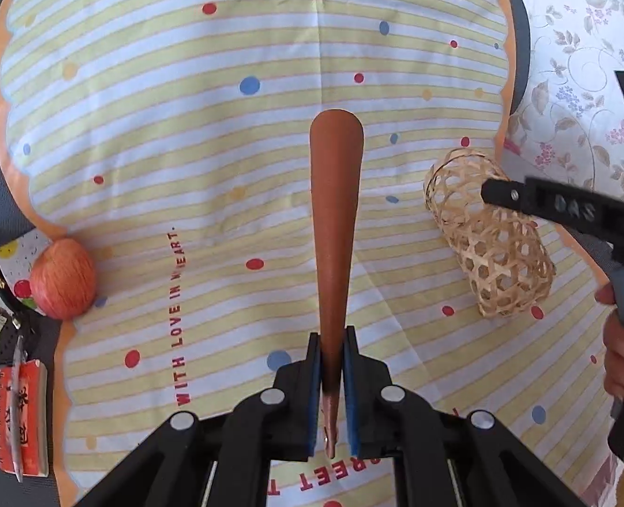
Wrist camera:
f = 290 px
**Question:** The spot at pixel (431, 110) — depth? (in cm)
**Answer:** 27.5 cm

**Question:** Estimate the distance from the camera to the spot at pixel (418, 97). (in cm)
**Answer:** 25.9 cm

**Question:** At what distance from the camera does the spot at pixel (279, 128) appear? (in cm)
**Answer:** 22.1 cm

